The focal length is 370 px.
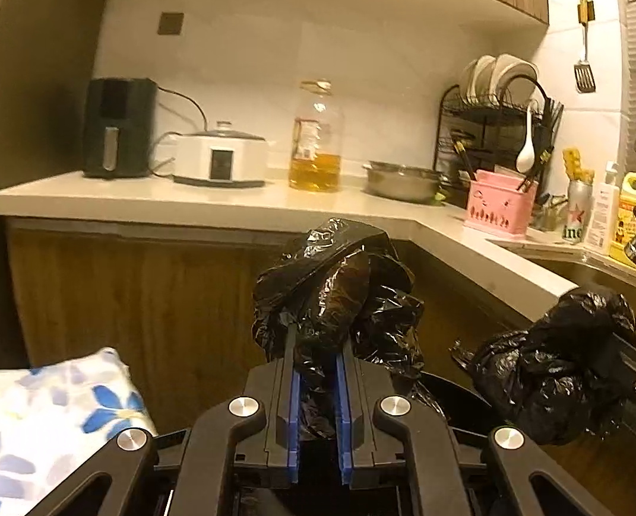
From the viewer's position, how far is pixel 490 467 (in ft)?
0.20

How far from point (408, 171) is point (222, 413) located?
1.11 metres

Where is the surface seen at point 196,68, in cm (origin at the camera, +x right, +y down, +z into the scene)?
(-41.6, -64.6, 108.8)

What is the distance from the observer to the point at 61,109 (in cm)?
84.8

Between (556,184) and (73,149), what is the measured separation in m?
1.58

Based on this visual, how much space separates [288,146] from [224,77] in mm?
334

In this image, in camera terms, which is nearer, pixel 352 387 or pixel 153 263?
pixel 352 387

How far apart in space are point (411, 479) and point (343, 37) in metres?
1.38

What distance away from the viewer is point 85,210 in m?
0.65

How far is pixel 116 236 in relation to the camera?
27.18 inches

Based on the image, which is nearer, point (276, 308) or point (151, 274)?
point (276, 308)

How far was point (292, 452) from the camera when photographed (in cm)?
7.1

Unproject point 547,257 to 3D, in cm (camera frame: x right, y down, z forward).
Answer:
(51.9, 0.1, 71.7)

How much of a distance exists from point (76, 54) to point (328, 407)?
1267mm

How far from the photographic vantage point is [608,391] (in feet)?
0.38

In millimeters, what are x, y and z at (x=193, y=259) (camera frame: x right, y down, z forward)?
(-259, 4, 739)

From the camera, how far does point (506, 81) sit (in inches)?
36.14

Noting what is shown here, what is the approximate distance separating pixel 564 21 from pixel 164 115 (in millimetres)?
1419

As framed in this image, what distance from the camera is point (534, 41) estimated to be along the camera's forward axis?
1.00 metres

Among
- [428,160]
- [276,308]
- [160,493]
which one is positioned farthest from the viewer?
[428,160]

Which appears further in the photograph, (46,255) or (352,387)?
(46,255)

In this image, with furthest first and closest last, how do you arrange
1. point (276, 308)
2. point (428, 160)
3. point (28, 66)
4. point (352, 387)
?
point (428, 160)
point (28, 66)
point (276, 308)
point (352, 387)

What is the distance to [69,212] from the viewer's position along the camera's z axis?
0.64m
